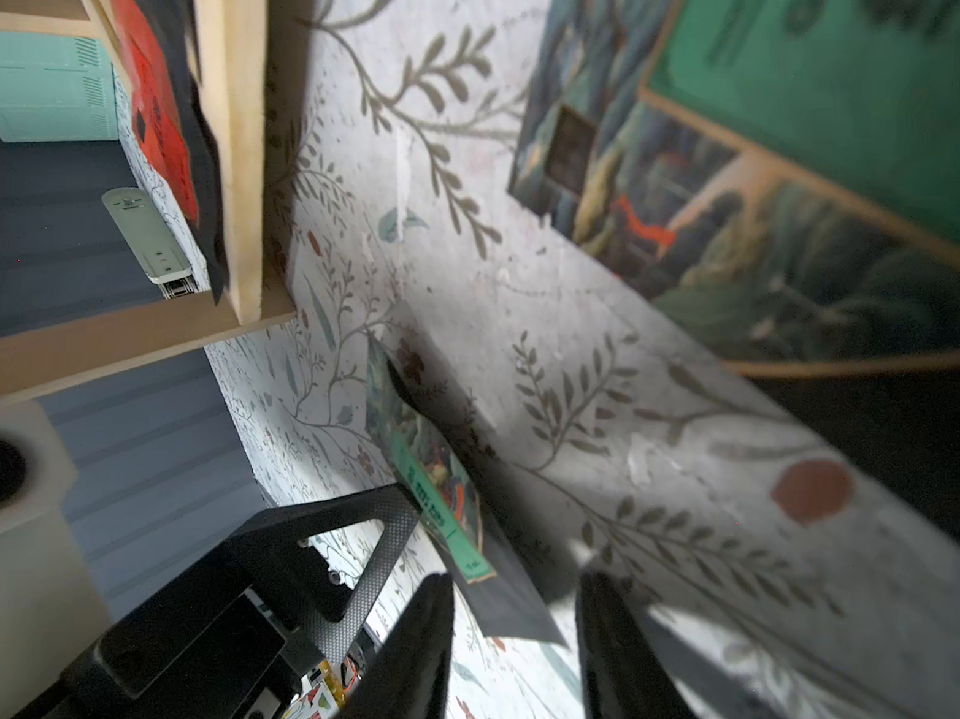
Prompt: What's the approach distance from the fingertips to the green label located at (441,522)? Round it.
Response: around 3 cm

Prompt: The green label located at (441,522) left of the gripper? Reply YES or NO.
Response: YES

